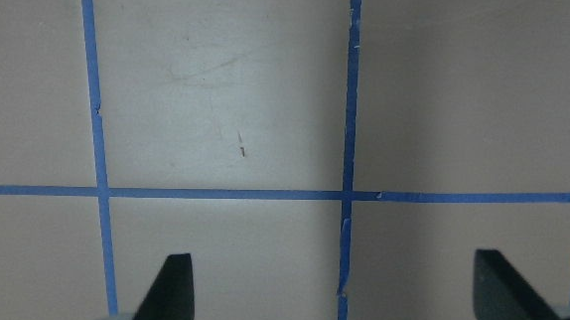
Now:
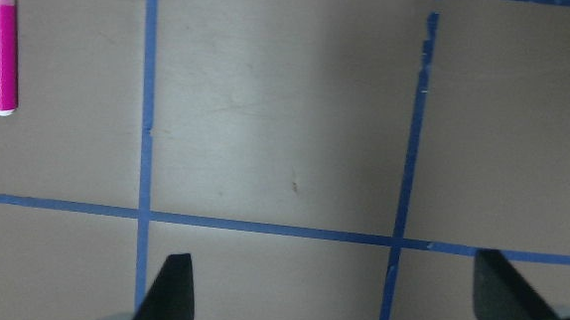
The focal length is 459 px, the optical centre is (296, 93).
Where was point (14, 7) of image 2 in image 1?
out of view
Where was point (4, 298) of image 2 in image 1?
out of view
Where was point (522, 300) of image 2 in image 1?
on the gripper
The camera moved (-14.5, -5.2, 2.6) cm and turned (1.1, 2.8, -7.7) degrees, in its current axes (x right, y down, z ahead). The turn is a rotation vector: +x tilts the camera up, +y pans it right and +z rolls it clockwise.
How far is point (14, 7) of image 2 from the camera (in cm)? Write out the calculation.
Match in image 1: out of view, so can't triangulate
Depth ≈ 37.8 cm
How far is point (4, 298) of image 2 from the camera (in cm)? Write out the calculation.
Match in image 1: out of view, so can't triangulate
Depth ≈ 43.8 cm
